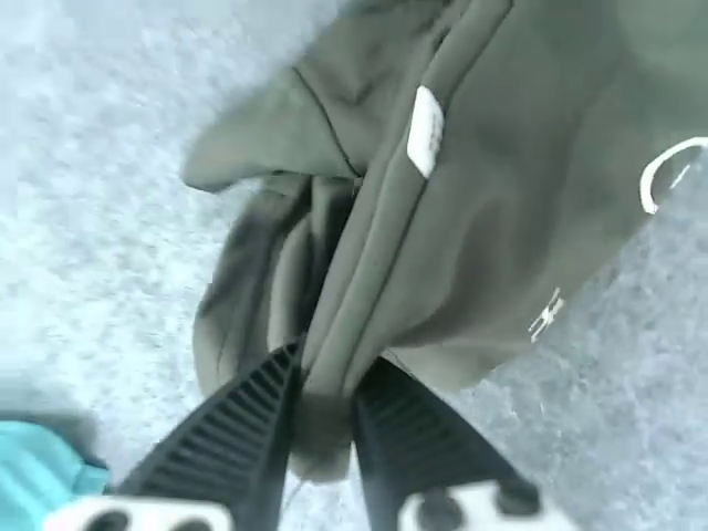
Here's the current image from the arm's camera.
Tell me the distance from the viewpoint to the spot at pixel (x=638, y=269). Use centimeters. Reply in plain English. The photo places the spot at pixel (x=638, y=269) at a depth of 23.3 cm.
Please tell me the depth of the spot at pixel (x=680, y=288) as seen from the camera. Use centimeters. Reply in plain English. The distance from the camera to the spot at pixel (x=680, y=288) is 23.2 cm.
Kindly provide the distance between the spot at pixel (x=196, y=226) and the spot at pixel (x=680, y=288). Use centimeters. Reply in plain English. The spot at pixel (x=680, y=288) lies at a distance from the spot at pixel (x=196, y=226) of about 23.3 cm.
